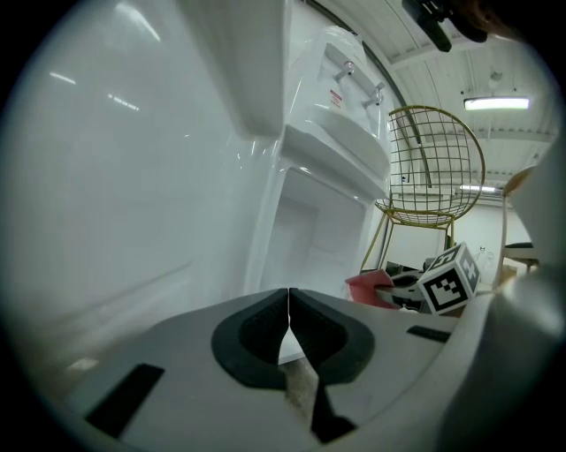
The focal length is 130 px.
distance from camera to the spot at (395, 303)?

approx. 18.9 centimeters

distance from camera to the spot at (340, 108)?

approx. 21.7 centimeters

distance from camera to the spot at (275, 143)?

approx. 13.8 centimeters

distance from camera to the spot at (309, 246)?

approx. 42.9 centimeters

